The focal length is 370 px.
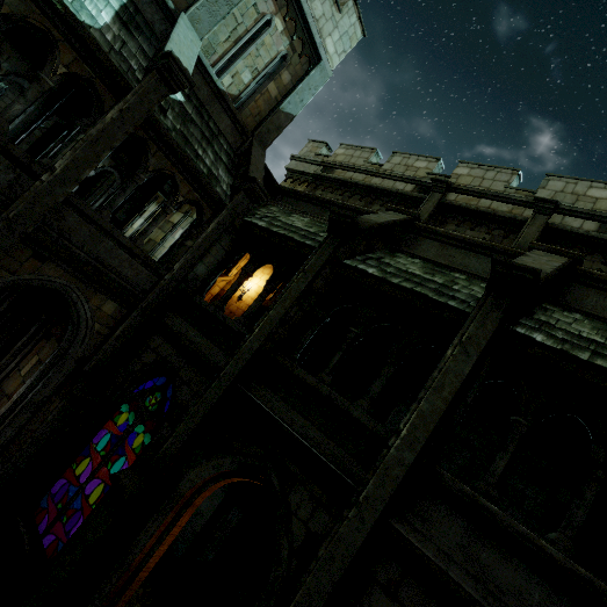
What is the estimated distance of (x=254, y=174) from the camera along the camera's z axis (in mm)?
10133

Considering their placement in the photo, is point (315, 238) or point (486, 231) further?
point (486, 231)

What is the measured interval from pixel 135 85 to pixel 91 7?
4.22 feet

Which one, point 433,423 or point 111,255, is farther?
point 111,255

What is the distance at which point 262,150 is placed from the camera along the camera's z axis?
11.2m

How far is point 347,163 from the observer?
1660 centimetres

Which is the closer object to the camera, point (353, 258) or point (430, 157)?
point (353, 258)

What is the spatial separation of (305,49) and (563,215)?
923cm

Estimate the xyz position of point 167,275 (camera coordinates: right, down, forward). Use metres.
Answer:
(-3.35, -0.69, 9.24)

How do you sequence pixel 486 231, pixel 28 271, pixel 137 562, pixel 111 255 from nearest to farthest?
pixel 137 562
pixel 28 271
pixel 111 255
pixel 486 231

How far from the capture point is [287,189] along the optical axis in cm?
1214

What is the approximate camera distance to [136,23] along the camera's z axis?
7.76 metres

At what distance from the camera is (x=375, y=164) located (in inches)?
620

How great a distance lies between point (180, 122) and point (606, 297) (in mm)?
9402

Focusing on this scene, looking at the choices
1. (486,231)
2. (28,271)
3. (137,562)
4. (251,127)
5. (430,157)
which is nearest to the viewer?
(137,562)

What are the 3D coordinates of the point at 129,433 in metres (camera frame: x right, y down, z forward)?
(-3.77, 2.82, 8.13)

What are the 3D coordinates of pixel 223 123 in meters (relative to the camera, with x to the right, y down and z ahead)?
(-2.21, -5.00, 10.35)

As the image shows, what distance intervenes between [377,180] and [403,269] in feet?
28.3

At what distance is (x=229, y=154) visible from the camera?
1038 centimetres

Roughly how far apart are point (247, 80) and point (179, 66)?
3.57m

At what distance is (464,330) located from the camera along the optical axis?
5709 millimetres

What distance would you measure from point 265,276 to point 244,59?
7.50 metres

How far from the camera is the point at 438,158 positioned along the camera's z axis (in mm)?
14348
